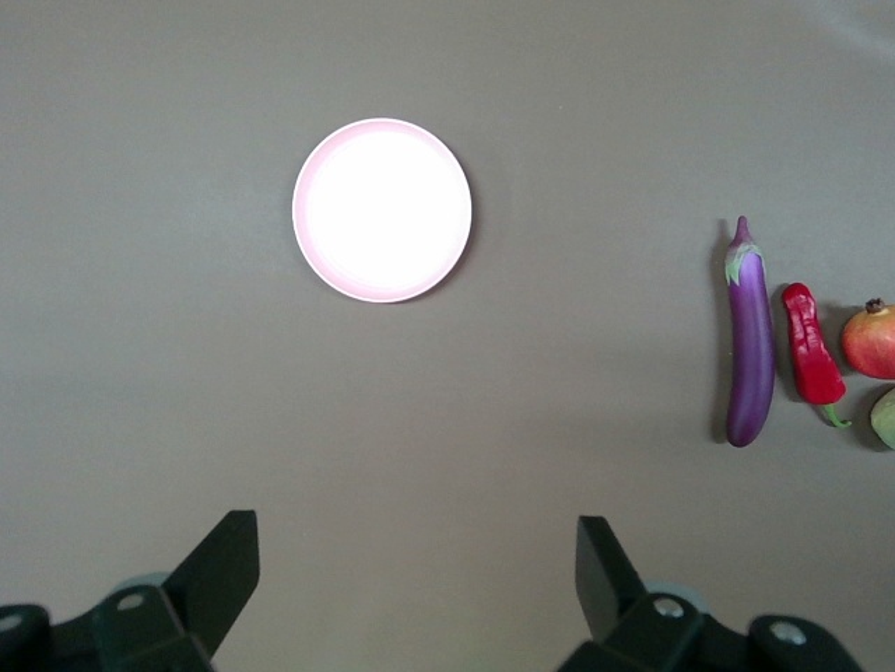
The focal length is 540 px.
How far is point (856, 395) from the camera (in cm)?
60.9
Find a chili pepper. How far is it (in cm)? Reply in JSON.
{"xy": [818, 378], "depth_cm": 57.6}
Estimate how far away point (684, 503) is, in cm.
63.1
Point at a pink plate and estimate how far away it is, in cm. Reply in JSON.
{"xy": [381, 202], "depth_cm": 60.8}
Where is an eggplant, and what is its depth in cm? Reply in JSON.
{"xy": [744, 265], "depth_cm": 56.9}
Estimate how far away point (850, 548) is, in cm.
62.4
